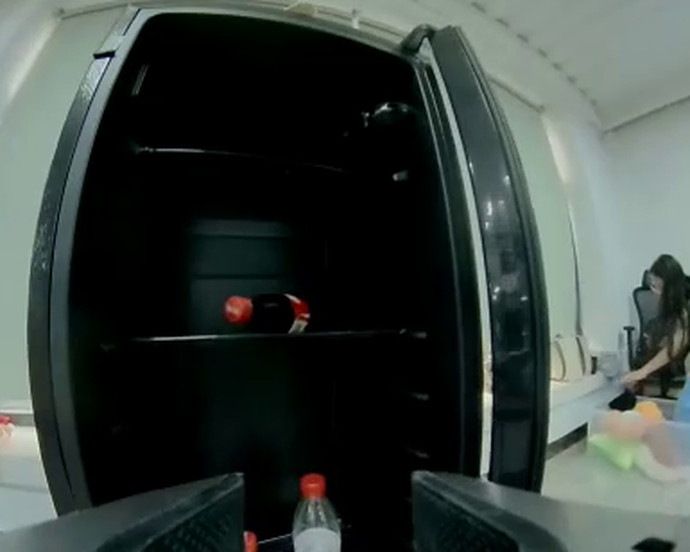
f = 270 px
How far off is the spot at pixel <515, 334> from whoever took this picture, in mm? about 218 millimetres
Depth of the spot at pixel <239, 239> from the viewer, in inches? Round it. about 20 inches
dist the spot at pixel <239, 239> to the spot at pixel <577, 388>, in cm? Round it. about 192 centimetres
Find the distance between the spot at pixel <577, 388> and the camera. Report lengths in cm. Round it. about 126 centimetres
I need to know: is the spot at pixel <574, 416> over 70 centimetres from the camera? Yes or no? yes
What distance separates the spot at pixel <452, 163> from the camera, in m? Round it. about 0.29 metres
